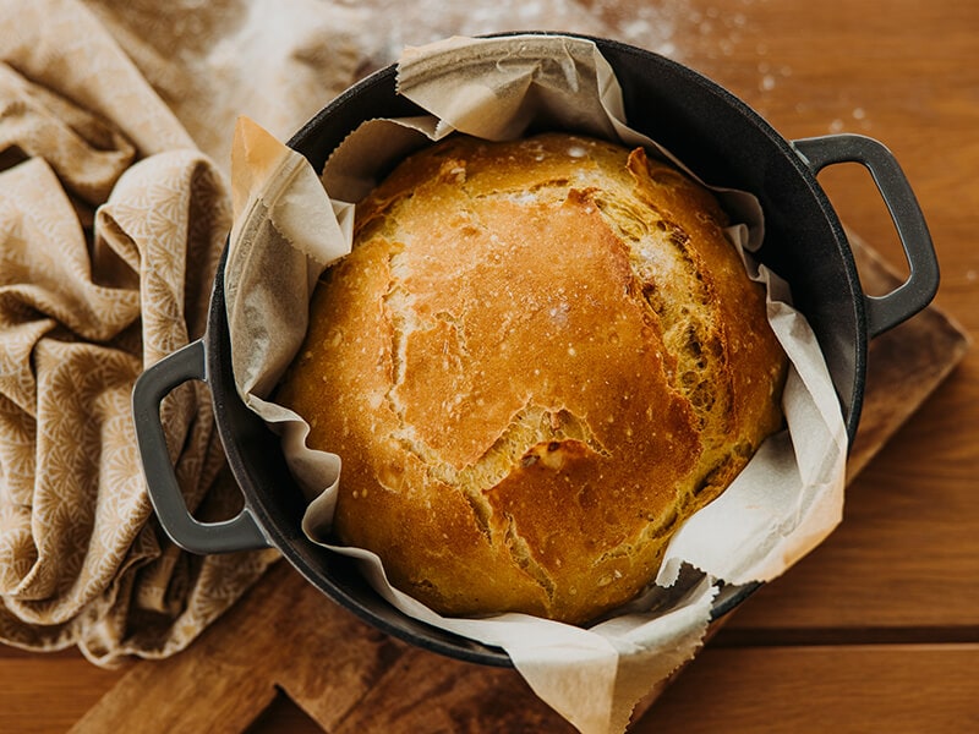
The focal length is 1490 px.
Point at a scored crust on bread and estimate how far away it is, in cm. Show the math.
Pixel: (534, 372)
Edge pixels: (420, 600), (644, 155)
Apparent size = sqrt((644 - 420)**2 + (600 - 155)**2) = 498 px
Physical size ~ 19.1 cm
Depth = focal length * physical size / apparent size = 1490 * 19.1 / 498 = 57.1 cm
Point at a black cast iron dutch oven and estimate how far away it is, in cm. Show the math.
Pixel: (709, 155)
Edge pixels: (152, 498), (886, 155)
Apparent size = sqrt((886 - 152)**2 + (498 - 155)**2) = 810 px
Physical size ~ 31.7 cm
Depth = focal length * physical size / apparent size = 1490 * 31.7 / 810 = 58.3 cm
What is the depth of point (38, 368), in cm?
65.0
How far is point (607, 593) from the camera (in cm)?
58.1
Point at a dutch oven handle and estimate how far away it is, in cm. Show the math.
Pixel: (164, 469)
Edge pixels: (152, 368), (211, 552)
Apparent size = sqrt((211 - 152)**2 + (552 - 368)**2) = 193 px
Physical size ~ 7.3 cm
Depth = focal length * physical size / apparent size = 1490 * 7.3 / 193 = 56.4 cm
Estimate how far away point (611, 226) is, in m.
0.577
